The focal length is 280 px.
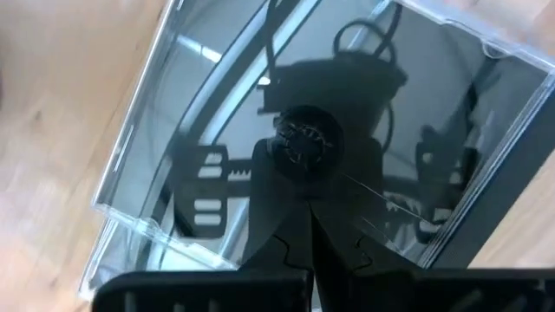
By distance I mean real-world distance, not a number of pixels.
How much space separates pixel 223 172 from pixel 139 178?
0.051 meters

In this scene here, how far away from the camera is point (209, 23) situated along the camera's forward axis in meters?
0.140

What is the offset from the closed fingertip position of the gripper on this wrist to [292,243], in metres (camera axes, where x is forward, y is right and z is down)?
(-0.040, -0.007, 0.002)

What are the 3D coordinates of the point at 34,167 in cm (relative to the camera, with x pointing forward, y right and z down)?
(15.8, -14.0, 0.5)

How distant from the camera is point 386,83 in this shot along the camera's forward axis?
13.3 centimetres

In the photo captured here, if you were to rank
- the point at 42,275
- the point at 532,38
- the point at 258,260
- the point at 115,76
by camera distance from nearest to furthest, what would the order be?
1. the point at 258,260
2. the point at 532,38
3. the point at 115,76
4. the point at 42,275

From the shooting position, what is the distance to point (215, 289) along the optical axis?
35 millimetres

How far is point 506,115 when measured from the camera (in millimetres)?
127

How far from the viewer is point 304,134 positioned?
14.1cm

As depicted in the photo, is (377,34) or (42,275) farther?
(42,275)

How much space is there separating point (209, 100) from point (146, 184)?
0.062 metres

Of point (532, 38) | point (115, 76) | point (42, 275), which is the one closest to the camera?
point (532, 38)

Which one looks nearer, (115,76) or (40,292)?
(115,76)

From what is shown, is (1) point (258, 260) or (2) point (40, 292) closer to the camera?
(1) point (258, 260)

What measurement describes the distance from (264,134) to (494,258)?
0.128 m

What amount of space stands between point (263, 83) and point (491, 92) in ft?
0.348

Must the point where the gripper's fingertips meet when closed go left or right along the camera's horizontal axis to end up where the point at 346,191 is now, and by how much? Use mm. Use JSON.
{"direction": "right", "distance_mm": 24}

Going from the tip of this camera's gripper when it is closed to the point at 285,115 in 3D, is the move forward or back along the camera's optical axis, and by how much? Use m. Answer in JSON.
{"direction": "forward", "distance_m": 0.032}

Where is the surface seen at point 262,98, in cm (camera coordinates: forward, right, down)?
(14.2, -0.9, -3.0)

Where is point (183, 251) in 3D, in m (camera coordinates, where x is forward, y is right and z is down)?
(0.163, -0.056, 0.054)

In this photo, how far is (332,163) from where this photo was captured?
141 millimetres

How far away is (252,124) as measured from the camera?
0.144 meters

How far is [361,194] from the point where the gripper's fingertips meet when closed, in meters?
0.044

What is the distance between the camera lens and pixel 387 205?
0.140m

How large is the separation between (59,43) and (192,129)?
3.15 inches

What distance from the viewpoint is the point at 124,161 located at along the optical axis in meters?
0.160

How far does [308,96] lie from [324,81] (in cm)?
1.1
